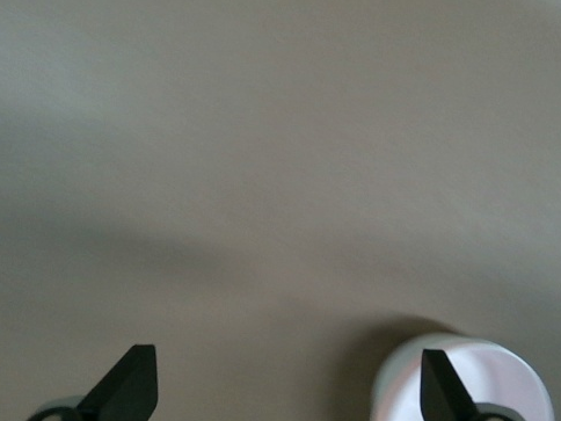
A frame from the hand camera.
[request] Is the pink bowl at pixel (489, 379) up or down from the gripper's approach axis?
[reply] down
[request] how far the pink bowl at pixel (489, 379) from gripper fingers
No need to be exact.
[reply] 20 cm
